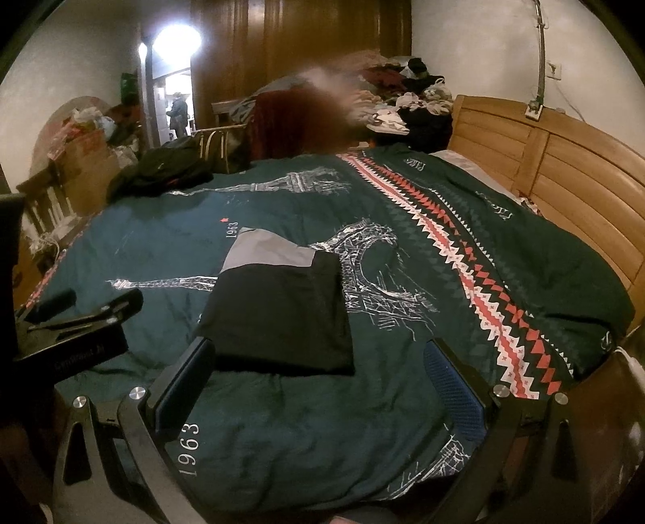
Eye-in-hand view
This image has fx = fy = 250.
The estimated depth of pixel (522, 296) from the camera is 0.41 m.
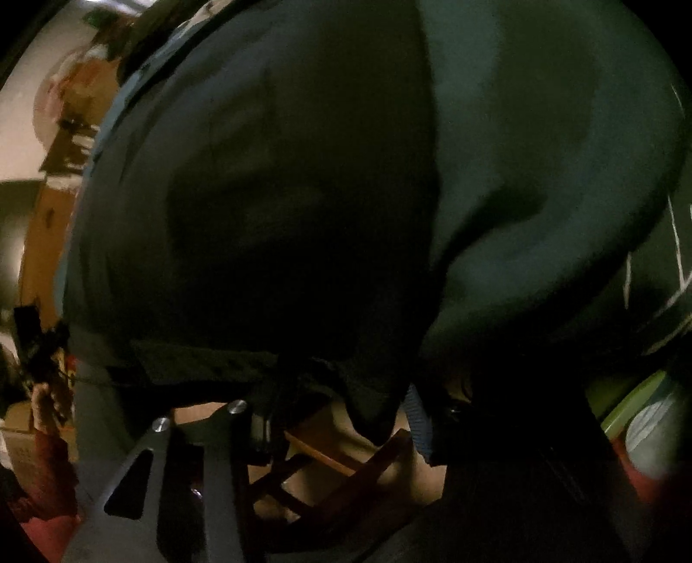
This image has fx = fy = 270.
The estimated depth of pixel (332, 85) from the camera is 0.07 m.
